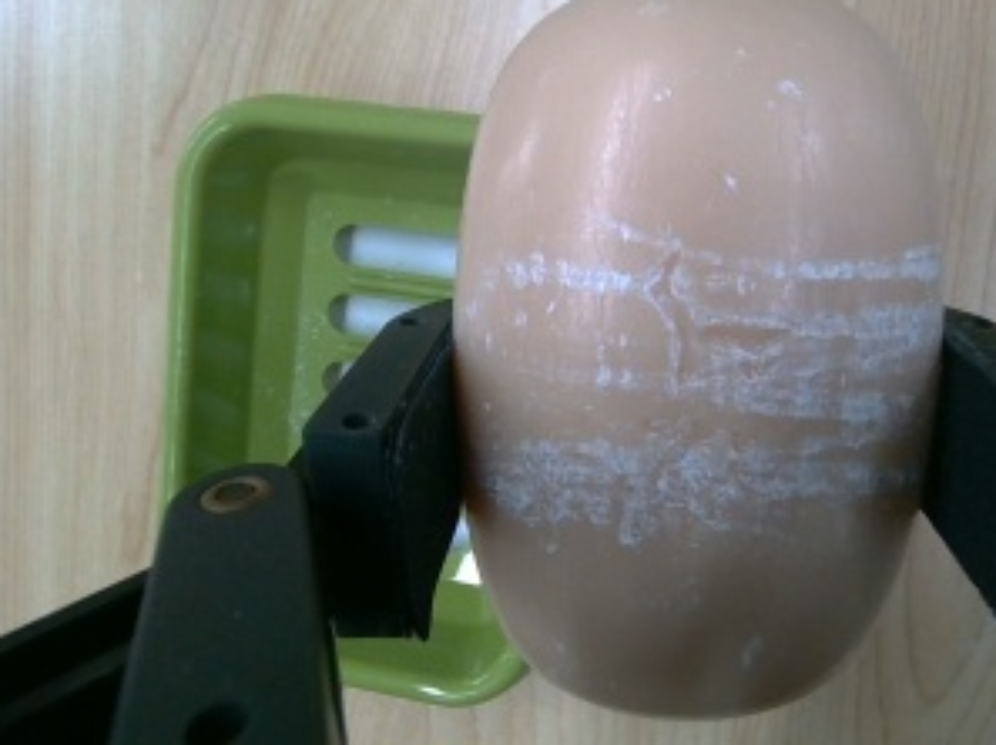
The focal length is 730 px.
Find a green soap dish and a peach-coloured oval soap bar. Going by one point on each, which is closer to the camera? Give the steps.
Green soap dish: pixel (316, 176), depth ~ 17.7 cm
Peach-coloured oval soap bar: pixel (695, 330), depth ~ 6.9 cm
Compare the depths: 6.9 < 17.7
Answer: peach-coloured oval soap bar
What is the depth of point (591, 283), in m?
0.069
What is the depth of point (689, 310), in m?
0.068
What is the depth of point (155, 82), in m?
0.193
